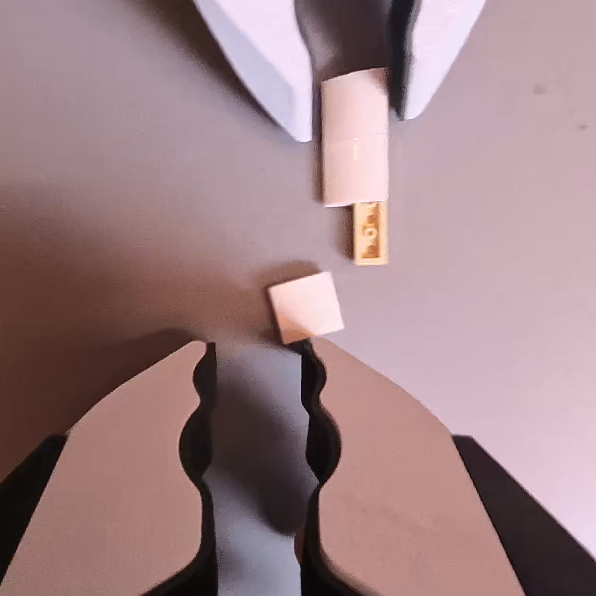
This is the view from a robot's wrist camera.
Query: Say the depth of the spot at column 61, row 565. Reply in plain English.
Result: It's roughly 0.063 m from the lens.
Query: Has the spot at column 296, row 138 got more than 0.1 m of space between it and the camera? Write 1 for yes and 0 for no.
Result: 1
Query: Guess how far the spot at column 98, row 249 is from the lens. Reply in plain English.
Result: I'd estimate 0.153 m.
